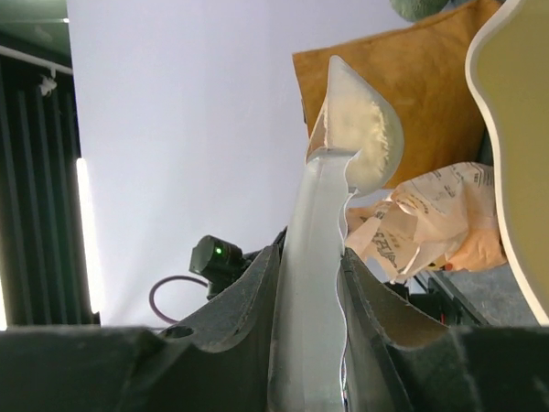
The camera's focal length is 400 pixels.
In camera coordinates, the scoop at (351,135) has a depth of 16.8 centimetres.
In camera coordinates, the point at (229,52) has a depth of 104.9 centimetres.
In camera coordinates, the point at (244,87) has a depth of 106.2 centimetres.
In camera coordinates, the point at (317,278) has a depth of 13.4 centimetres.
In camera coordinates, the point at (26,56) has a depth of 232.1 centimetres.
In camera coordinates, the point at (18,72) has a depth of 240.2 centimetres.
